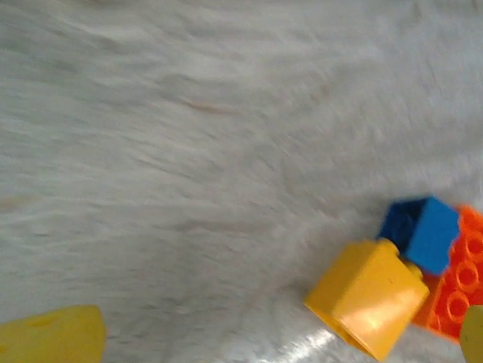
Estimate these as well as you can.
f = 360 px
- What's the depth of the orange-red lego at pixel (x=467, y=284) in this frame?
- 17.6 centimeters.
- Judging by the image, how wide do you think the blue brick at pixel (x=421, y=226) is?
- 3.5 centimeters.
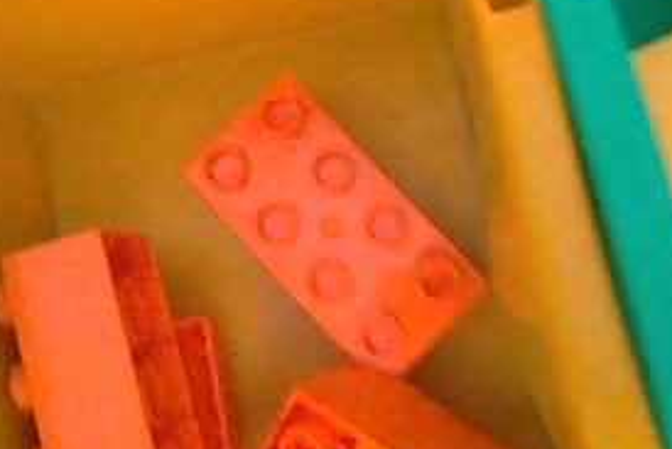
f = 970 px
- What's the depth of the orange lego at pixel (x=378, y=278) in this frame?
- 19.7 centimeters.
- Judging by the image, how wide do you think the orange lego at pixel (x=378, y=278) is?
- 3.0 centimeters.
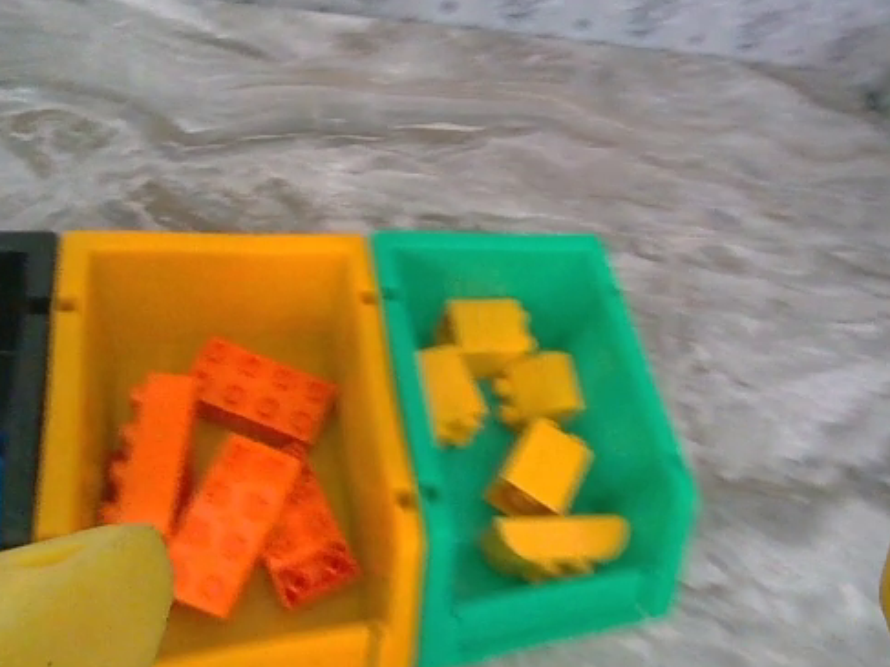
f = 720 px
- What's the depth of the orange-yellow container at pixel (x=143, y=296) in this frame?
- 30.3 centimeters.
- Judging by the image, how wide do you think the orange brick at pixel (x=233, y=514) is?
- 3.2 centimeters.
